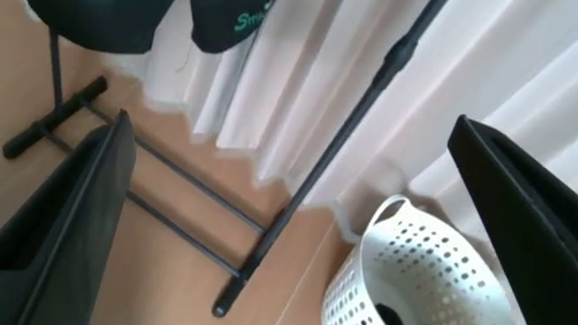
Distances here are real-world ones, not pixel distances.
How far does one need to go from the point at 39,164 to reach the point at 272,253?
72.8 centimetres

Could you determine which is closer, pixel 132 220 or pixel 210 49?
pixel 210 49

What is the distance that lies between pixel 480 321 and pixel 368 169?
49.1 cm

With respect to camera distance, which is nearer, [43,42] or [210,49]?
[210,49]

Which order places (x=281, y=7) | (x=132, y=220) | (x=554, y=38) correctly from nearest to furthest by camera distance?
(x=554, y=38), (x=281, y=7), (x=132, y=220)

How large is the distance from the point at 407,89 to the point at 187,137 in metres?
0.762

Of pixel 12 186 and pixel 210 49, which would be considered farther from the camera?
pixel 12 186

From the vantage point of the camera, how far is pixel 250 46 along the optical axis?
1.087 meters

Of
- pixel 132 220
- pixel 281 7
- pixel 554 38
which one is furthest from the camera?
pixel 132 220

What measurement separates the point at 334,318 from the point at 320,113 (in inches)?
21.59

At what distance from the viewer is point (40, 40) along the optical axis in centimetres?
143.4

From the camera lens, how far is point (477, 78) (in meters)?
0.912

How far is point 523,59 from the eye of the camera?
0.820 metres

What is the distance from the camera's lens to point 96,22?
0.669 metres

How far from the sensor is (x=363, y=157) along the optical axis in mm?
1222

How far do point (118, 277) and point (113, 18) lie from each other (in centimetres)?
70.2

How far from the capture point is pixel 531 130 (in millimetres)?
911

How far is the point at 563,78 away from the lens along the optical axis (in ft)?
2.649

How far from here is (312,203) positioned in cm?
142.4

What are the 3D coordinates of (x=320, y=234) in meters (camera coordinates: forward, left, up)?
(1.405, -0.097, -0.231)

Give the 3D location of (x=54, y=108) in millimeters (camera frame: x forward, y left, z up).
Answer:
(1304, 746, 173)

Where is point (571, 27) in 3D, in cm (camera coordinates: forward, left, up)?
(73.6, -47.0, 22.6)

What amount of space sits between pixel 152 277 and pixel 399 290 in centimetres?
72.9
